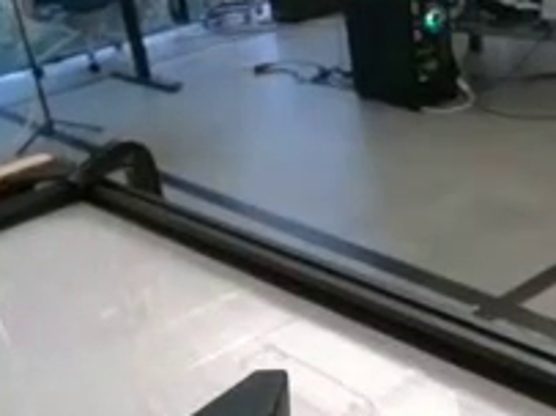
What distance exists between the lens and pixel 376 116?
12.631ft

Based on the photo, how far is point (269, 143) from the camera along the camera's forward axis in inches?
147.70

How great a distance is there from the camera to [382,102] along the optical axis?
3.994 metres

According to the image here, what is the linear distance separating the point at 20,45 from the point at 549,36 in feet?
8.690

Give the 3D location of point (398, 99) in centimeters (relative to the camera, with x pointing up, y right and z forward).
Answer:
(46.4, 53.0, 389.0)

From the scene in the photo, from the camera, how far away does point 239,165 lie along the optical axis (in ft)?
11.697

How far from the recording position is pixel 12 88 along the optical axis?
188.86 inches

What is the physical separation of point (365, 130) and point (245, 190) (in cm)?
64.6

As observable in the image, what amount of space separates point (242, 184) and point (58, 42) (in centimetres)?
197.3

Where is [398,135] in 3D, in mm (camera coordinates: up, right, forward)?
(285, 488, 3570)

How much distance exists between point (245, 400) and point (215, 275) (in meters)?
0.505

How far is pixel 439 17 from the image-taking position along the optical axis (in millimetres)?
3686

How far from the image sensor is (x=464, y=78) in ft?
13.355

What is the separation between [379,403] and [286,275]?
0.157 m

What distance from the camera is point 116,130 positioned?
4406 mm

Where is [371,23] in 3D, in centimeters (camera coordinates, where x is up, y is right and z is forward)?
(78.3, 40.8, 386.5)

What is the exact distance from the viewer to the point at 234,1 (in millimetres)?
5421
